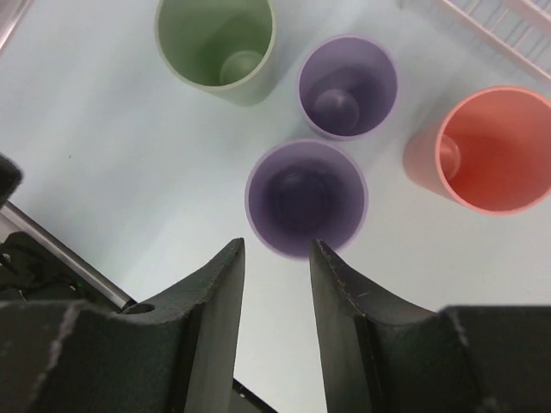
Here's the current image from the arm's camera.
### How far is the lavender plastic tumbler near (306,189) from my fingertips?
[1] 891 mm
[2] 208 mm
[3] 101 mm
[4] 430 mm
[2] 208 mm

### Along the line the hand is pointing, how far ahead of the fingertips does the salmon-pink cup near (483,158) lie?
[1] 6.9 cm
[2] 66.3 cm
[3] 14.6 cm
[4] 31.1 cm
[3] 14.6 cm

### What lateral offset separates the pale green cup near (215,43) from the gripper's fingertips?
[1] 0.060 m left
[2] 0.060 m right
[1] 0.060 m left

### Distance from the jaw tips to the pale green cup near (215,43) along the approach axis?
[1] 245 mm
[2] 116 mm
[1] 245 mm

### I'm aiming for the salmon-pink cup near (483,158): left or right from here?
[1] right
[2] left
[1] right

